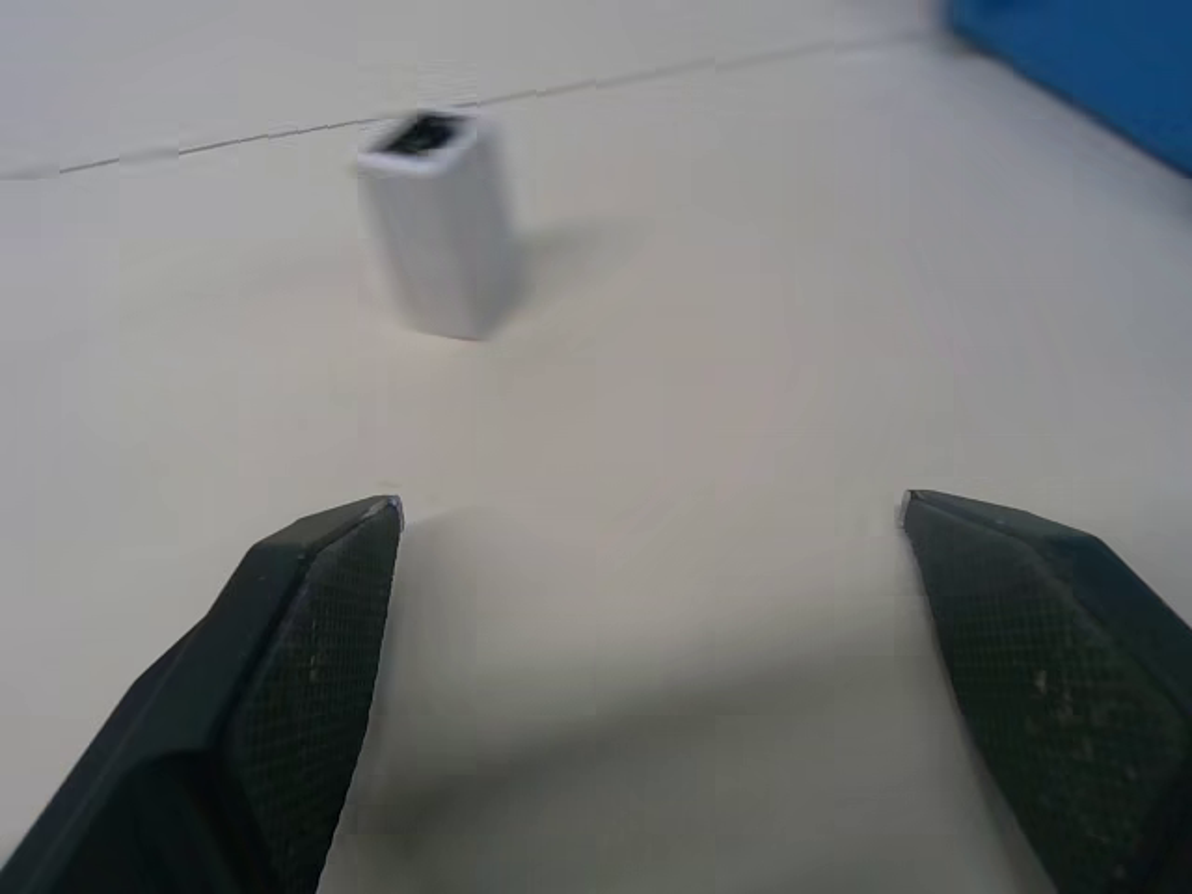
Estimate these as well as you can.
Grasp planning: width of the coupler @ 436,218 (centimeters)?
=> 2.4cm
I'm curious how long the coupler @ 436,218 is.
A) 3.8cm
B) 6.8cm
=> A)
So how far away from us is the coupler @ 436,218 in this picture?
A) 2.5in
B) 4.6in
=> B)
